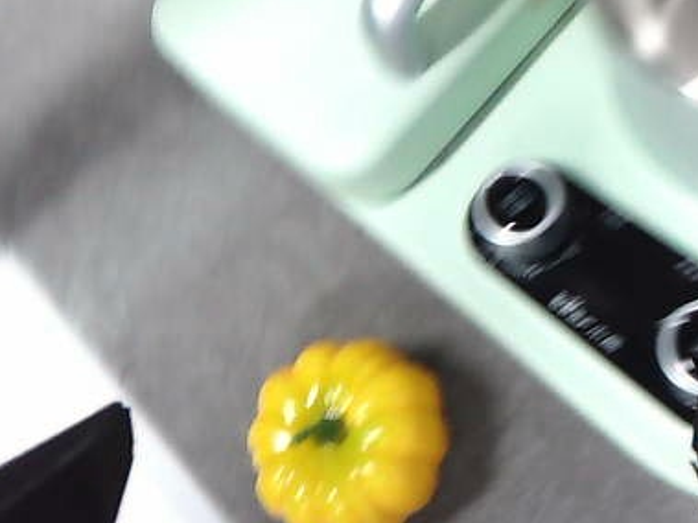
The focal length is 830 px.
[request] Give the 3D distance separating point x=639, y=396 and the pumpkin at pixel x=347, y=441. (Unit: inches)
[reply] Around 4.4 inches.
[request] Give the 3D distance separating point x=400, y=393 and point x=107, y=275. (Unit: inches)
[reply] Around 8.4 inches.
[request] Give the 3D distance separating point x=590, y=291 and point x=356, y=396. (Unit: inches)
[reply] Around 3.9 inches.
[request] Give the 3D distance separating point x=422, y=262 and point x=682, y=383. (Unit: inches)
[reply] Around 4.4 inches.
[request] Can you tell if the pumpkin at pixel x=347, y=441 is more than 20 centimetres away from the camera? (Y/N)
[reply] Y
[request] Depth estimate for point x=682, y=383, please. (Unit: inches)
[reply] 10.3 inches or so.
